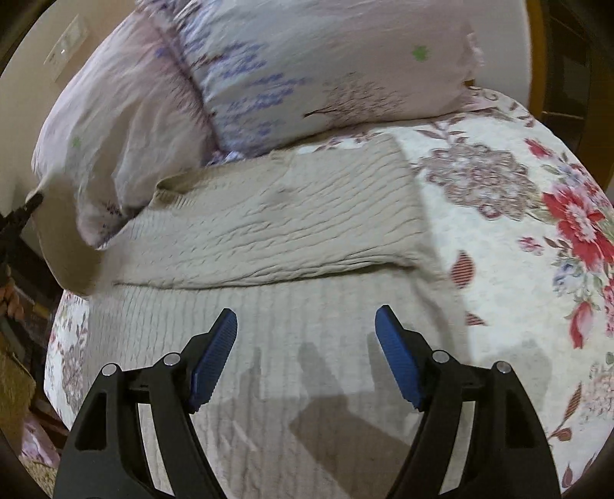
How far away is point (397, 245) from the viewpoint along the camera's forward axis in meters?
0.160

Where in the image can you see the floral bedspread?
(518,238)

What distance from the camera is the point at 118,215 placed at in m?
0.322

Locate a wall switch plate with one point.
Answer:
(67, 42)

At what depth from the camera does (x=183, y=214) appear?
0.278 m

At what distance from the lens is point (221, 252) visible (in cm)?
21.2

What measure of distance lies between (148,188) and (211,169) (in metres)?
0.105

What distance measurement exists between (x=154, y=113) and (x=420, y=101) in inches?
14.28

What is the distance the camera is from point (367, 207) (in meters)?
0.186

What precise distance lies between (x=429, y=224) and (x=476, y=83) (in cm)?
26.6

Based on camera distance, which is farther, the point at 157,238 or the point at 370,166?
the point at 157,238

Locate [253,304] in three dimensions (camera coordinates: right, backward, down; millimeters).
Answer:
(-42, -180, 43)

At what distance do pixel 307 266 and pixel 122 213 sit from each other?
358mm

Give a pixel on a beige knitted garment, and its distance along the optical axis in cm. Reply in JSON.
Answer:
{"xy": [276, 230], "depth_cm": 20.3}

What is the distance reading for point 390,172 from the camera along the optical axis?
201 millimetres

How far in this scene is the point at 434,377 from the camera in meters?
0.066

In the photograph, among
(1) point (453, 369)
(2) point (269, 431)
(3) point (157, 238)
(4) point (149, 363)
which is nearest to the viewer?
(1) point (453, 369)

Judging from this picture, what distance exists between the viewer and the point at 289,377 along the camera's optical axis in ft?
0.468

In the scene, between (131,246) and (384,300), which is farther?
(131,246)

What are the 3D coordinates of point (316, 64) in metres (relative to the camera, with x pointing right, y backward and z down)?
(0.012, -0.208, -0.211)
